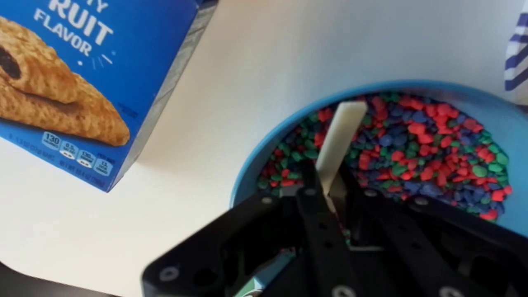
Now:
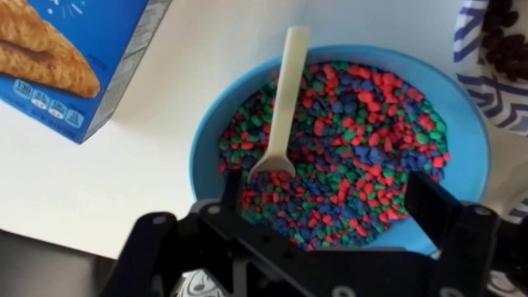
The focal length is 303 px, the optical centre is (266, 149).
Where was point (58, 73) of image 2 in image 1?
[87, 123]
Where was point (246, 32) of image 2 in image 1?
[275, 69]
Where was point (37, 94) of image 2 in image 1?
[65, 145]
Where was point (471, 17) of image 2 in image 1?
[524, 44]
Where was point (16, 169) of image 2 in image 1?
[40, 214]
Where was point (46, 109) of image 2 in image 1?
[74, 159]
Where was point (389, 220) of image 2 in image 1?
hidden
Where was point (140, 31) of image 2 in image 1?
[169, 76]
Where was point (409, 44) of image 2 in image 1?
[449, 71]
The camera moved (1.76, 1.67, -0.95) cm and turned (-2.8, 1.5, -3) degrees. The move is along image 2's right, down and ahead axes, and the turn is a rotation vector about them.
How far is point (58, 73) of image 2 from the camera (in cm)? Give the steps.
In image 1: (87, 123)
Lens distortion: small
Without the rotation = (87, 123) rotated by (2.8, -1.5, 3) degrees = (77, 98)
Parallax in y = 98 - 73 = 25 px
Pixels from centre = 98 - 149 = -51 px
Depth = (focal length * move down - pixels from centre * move ahead) / parallax = (303 * 1.67 - (-51) * (-0.95)) / 25 = (506.01 - 48.45) / 25 = 457.56 / 25 = 18.3 cm
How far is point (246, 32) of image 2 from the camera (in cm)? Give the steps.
In image 1: (275, 69)
Lens distortion: small
Without the rotation = (275, 69) rotated by (2.8, -1.5, 3) degrees = (272, 53)
Parallax in x = 272 - 246 = 26 px
Pixels from centre = 272 - 266 = 6 px
Depth = (focal length * move right - pixels from centre * move ahead) / parallax = (303 * 1.76 - 6 * (-0.95)) / 26 = (533.28 - (-5.7)) / 26 = 538.98 / 26 = 20.7 cm
